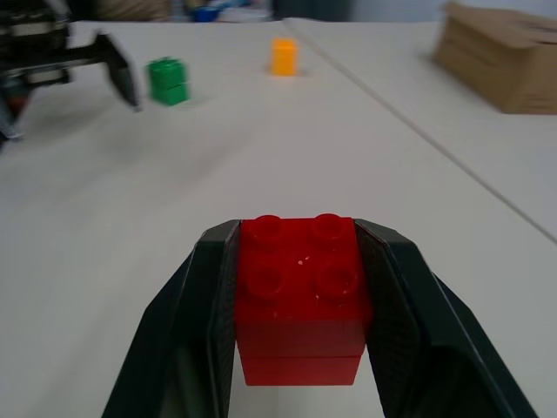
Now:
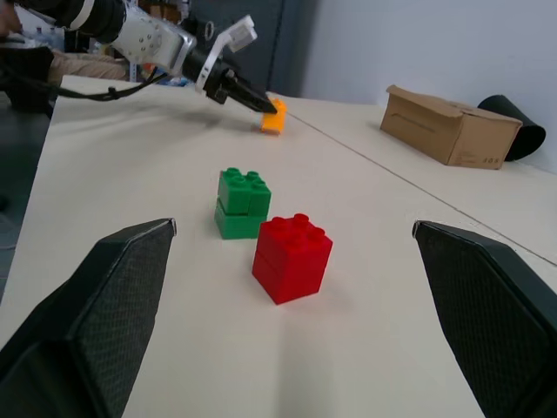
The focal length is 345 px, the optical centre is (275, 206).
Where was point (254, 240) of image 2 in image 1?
hidden
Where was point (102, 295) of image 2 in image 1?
on the gripper
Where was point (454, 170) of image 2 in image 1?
[514, 120]
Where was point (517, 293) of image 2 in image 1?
on the gripper
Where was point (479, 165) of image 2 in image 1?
[553, 111]
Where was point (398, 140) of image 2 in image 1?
[448, 76]
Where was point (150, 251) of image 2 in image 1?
on the gripper
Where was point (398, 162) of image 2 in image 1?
[435, 114]
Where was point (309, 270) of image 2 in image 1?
hidden
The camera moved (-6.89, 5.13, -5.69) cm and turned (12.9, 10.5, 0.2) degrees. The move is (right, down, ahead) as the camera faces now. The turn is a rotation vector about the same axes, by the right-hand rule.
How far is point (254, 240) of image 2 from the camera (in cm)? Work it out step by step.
Same point in image 1: hidden, so can't triangulate
Depth ~ 24.9 cm
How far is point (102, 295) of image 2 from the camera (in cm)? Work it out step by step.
Same point in image 1: it moves with the camera, so can't triangulate
Depth ~ 6.0 cm
